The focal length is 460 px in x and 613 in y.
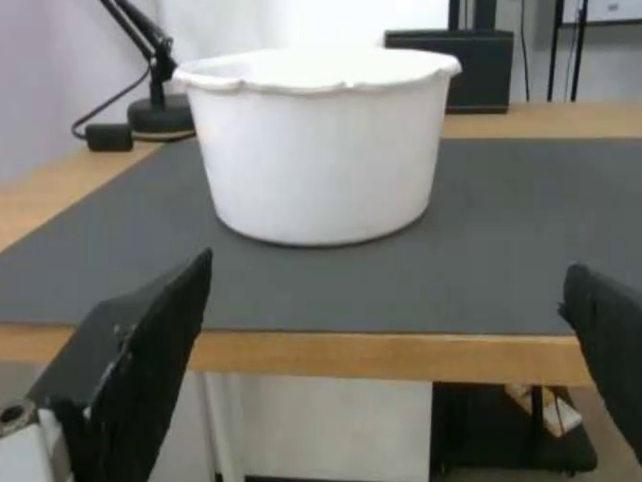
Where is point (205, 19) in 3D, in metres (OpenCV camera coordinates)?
(-0.215, -0.312, 0.907)

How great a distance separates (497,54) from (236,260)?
0.56 metres

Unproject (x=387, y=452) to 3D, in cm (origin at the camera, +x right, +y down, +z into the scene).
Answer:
(16.4, 39.2, 112.2)

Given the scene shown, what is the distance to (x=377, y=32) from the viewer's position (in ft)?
2.84

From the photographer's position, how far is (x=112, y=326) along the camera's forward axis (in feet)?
0.32

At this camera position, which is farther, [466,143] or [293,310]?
[466,143]

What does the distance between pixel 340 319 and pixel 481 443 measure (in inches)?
42.26

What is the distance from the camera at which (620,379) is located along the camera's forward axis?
3.90 inches

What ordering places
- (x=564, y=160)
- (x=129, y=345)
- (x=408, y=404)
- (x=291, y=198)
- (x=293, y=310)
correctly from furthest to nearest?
(x=408, y=404) → (x=564, y=160) → (x=291, y=198) → (x=293, y=310) → (x=129, y=345)

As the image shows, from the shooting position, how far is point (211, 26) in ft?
2.98

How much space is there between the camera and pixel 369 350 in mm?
277

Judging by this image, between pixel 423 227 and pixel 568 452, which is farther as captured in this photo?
pixel 568 452

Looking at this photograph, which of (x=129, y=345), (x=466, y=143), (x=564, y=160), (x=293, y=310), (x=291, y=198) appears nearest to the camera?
(x=129, y=345)

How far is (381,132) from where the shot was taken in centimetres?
32.9

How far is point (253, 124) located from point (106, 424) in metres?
0.26

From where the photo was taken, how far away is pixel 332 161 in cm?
32.9

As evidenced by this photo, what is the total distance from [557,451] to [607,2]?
2.20 meters

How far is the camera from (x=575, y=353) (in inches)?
10.10

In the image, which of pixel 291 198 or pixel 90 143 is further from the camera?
pixel 90 143

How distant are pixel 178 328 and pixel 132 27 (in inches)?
29.02

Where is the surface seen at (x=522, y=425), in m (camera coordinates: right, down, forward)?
(0.566, 0.387, 1.244)

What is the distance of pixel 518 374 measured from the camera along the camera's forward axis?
0.27 meters

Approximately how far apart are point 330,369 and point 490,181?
0.27 meters
